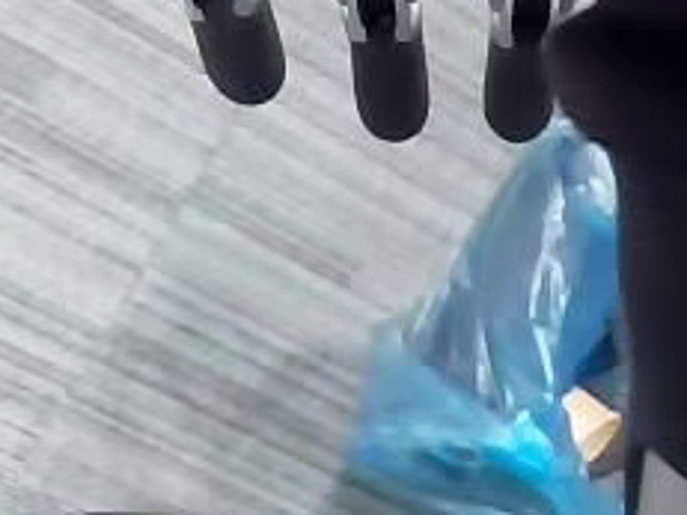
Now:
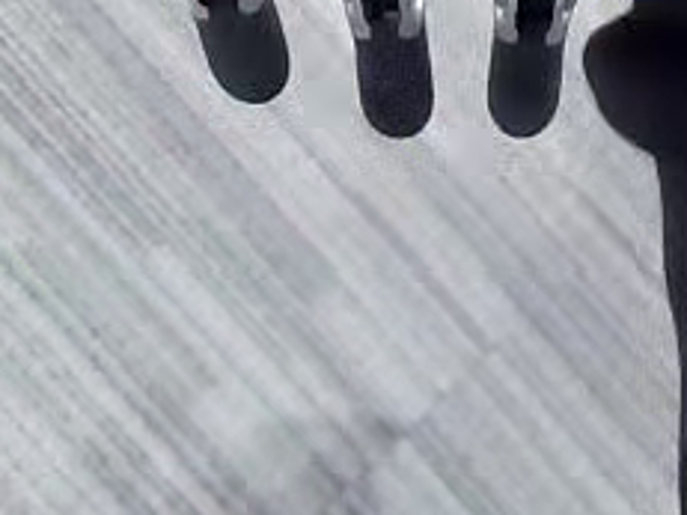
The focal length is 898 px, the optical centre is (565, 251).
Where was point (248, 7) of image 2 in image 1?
on the gripper
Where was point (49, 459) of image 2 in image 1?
out of view
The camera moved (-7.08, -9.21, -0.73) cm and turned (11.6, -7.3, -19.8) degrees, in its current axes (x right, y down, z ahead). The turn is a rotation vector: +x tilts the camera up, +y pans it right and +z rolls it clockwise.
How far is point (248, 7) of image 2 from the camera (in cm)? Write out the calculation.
Match in image 1: it moves with the camera, so can't triangulate
Depth ≈ 15.9 cm
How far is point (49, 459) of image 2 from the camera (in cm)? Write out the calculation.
Match in image 1: out of view, so can't triangulate
Depth ≈ 50.4 cm
